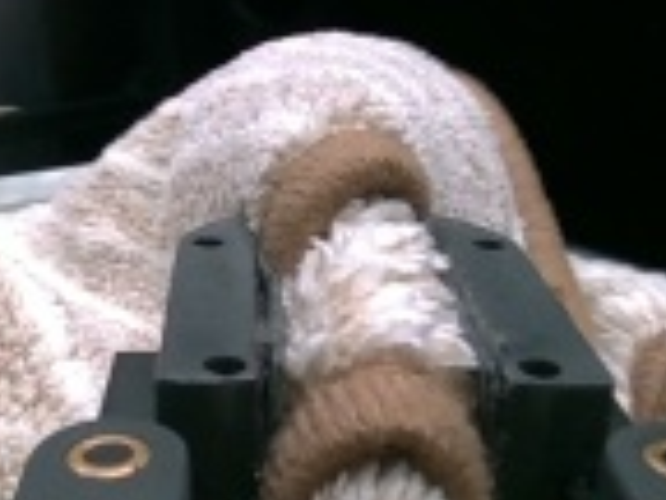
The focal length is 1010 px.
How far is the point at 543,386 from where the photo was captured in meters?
0.08

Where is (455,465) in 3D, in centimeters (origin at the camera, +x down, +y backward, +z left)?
(1.7, -7.9, -0.9)

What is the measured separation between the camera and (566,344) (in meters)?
0.09

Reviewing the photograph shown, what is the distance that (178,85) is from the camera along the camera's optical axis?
4.861 ft

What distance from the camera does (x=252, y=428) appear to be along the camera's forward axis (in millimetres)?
81

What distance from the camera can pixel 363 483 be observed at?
0.260 feet

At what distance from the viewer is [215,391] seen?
7.9cm

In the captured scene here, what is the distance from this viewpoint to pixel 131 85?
1.51m

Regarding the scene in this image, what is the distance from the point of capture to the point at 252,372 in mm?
81

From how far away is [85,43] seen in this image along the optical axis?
144.0cm
